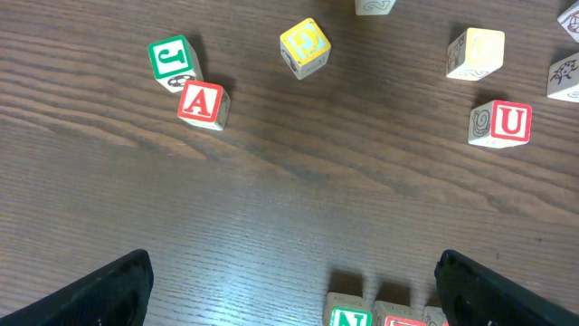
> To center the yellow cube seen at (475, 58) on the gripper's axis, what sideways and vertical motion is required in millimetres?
Right: 143mm, up: 46mm.
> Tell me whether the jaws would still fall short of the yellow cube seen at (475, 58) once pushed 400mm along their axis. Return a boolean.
False
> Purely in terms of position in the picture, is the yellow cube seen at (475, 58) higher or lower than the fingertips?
Higher.
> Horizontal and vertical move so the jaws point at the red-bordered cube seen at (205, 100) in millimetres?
Left: 65mm, up: 17mm.
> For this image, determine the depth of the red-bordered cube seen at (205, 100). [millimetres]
223mm.
